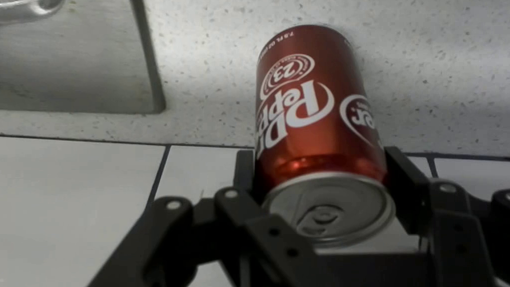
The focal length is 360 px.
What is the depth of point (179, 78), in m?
0.245
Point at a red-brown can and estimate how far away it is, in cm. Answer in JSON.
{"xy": [321, 168], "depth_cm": 13.3}
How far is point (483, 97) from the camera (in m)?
0.233
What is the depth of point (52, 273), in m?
0.227
